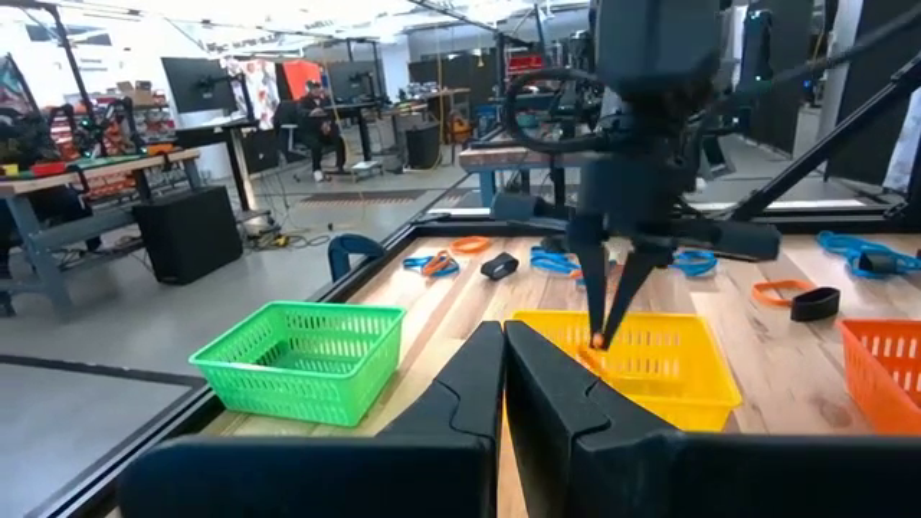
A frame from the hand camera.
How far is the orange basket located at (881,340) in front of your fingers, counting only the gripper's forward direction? Looking down the gripper's axis, the fingertips are behind the orange basket located at (881,340) by 18.1 centimeters.
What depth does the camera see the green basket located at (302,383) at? By my estimate, the green basket located at (302,383) is 35.8 centimeters from the camera.
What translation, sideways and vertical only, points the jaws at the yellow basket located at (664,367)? The sideways and vertical offset from the gripper's axis to the yellow basket located at (664,367) is 15.0 centimeters to the right and 15.1 centimeters down.
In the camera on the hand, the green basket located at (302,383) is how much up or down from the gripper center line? To bring the jaws onto the green basket located at (302,383) vertically in the wrist view, the gripper should travel 15.4 centimeters down.
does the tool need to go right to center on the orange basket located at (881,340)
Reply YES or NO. YES.
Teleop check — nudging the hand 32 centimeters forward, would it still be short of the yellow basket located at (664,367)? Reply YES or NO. NO.
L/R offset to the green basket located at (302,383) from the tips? The sideways correction needed to align the end effector with the green basket located at (302,383) is 13.5 centimeters to the left.
